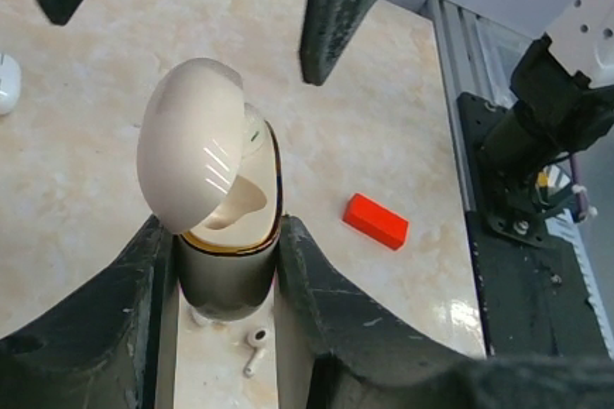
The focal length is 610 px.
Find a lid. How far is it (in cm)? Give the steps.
Position in the image: (191, 129)
Edge pixels: (139, 145), (242, 145)
Span in the image = 242 - 139 = 103 px
Real span ≈ 2.0 cm
Depth = focal length × real span / span in the image = 610 × 2.0 / 103 = 11.8 cm
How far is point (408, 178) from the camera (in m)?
0.56
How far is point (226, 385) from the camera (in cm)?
36.8
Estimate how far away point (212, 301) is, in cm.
12.8
